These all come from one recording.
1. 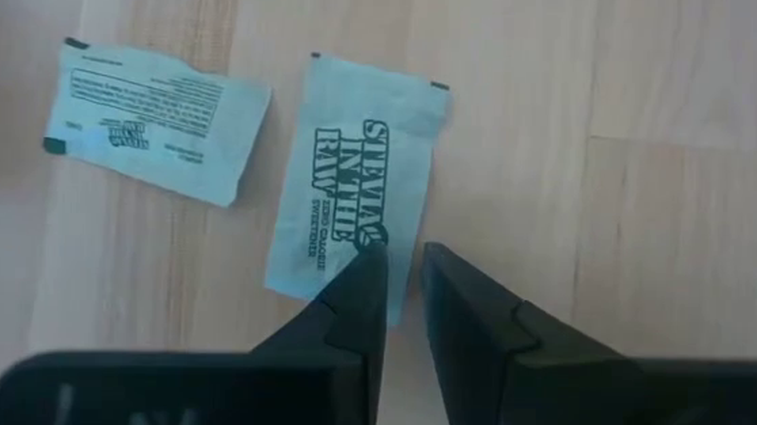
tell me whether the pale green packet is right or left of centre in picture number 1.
left
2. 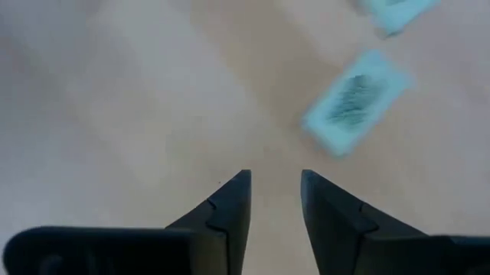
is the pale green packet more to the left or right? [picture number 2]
right
